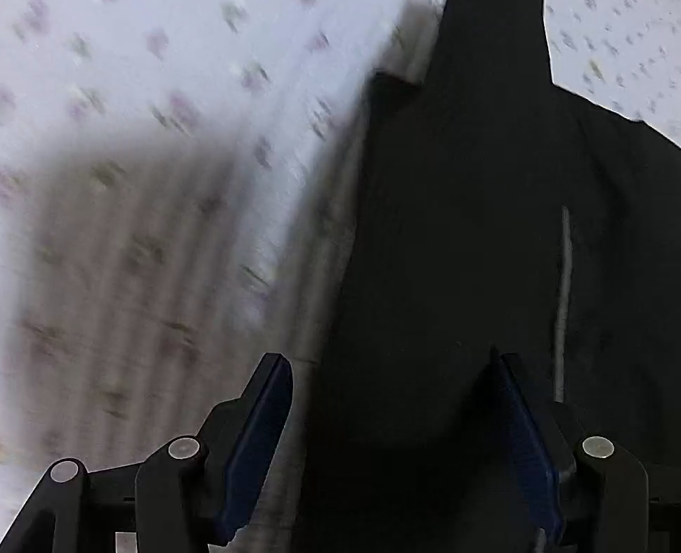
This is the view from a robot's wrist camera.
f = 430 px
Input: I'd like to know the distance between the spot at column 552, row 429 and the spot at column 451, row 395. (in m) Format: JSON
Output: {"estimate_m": 0.044}
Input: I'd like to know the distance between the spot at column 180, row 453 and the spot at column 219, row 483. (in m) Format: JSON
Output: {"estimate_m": 0.011}
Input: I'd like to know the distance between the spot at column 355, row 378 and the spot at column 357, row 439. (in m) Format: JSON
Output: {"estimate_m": 0.019}
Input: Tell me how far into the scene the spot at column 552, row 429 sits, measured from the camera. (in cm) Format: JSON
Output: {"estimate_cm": 8.0}
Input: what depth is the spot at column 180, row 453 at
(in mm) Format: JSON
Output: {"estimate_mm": 76}
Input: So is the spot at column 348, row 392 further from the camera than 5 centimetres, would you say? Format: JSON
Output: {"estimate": true}
